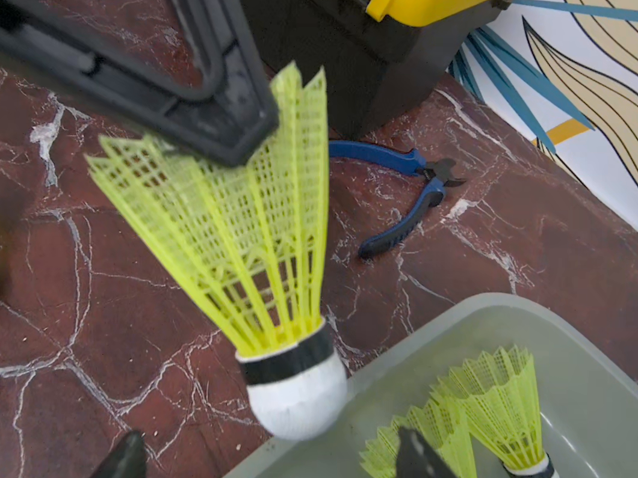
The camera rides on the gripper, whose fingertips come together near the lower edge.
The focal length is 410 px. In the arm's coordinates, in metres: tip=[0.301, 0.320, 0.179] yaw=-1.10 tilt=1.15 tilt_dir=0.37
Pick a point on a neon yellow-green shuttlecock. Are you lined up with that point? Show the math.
Neon yellow-green shuttlecock: pixel (251, 250)
Spot straight below the gripper: (272, 450)
Offset right in the picture ~ -0.011 m
Offset up in the picture ~ 0.034 m
Picture right, in the arm's axes = (cos(yaw), sin(yaw)) = (cos(-1.10), sin(-1.10)) = (0.454, -0.891)
Picture up, in the arm's axes = (-sin(yaw), cos(yaw)) = (0.891, 0.454)
Move = offset right * picture right + offset up * picture up = -0.011 * (0.454, -0.891) + 0.034 * (0.891, 0.454) = (0.025, 0.025) m
Target = tip + move = (0.301, 0.320) + (0.025, 0.025) = (0.326, 0.345) m
Length of the move = sqrt(0.025**2 + 0.025**2) = 0.035 m
Lined up (within 0.02 m)? 0.035 >= 0.02, so no
